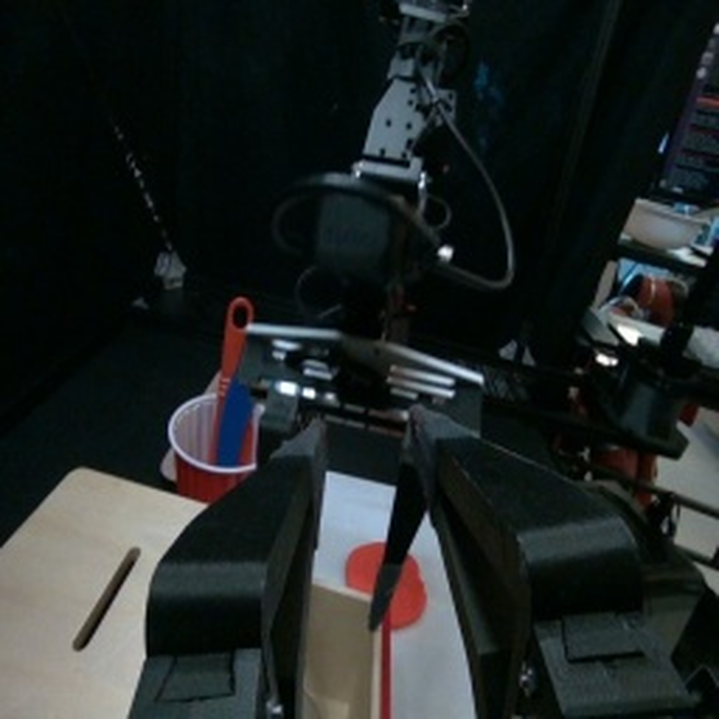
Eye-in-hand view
depth of the point at x=259, y=579: 2.8 inches
depth of the point at x=554, y=644: 2.7 inches
depth of the point at x=574, y=515: 3.0 inches
depth of the point at x=462, y=546: 4.5 inches
